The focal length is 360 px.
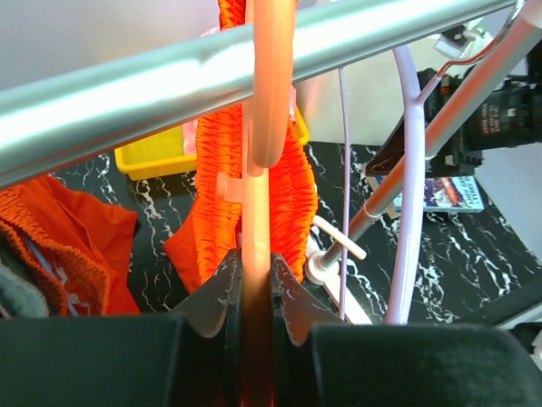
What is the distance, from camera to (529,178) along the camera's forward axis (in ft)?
2.48

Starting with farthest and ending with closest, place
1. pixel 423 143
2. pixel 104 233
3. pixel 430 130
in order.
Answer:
pixel 104 233 > pixel 430 130 > pixel 423 143

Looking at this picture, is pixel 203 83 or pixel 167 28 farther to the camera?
pixel 167 28

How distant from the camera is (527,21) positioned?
207 mm

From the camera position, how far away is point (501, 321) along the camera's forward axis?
0.67 metres

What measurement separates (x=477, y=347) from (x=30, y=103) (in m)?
0.09

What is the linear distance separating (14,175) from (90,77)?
2.7 centimetres

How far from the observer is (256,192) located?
126 mm

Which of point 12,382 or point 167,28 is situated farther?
point 167,28

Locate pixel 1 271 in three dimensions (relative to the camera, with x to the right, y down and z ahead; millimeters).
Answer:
(-156, 39, 199)

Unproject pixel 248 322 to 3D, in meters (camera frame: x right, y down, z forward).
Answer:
(-0.007, 0.038, 0.113)

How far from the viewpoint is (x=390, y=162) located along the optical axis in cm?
39.8

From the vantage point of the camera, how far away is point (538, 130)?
0.33 metres

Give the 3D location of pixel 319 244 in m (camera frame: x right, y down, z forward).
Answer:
(0.091, 0.079, 0.677)

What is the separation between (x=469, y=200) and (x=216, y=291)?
76.3 centimetres

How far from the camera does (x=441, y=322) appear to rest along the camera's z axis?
64.4 centimetres

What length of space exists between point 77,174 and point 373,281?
59.4 centimetres

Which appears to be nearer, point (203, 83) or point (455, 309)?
point (203, 83)

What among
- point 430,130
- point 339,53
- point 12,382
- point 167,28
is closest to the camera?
point 12,382

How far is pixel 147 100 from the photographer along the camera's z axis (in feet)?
0.28

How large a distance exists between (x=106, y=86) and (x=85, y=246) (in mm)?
285

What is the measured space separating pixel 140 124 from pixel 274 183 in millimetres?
90

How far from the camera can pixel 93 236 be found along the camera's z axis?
0.57 metres
